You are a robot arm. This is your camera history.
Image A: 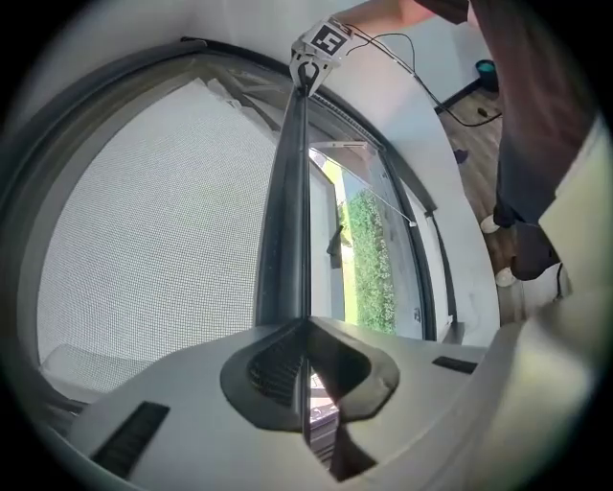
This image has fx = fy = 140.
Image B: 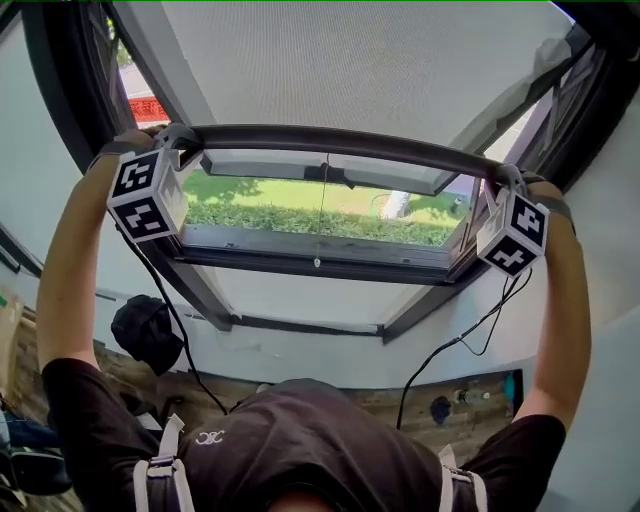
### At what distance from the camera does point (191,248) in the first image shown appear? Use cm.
22.5 centimetres.

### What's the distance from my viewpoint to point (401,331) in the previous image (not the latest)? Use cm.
35.1 centimetres.

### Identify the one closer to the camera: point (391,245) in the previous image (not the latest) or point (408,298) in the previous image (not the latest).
Point (408,298) in the previous image (not the latest).

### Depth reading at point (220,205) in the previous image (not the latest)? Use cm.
28.9 centimetres.

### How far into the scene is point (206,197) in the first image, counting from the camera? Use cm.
26.6 centimetres.

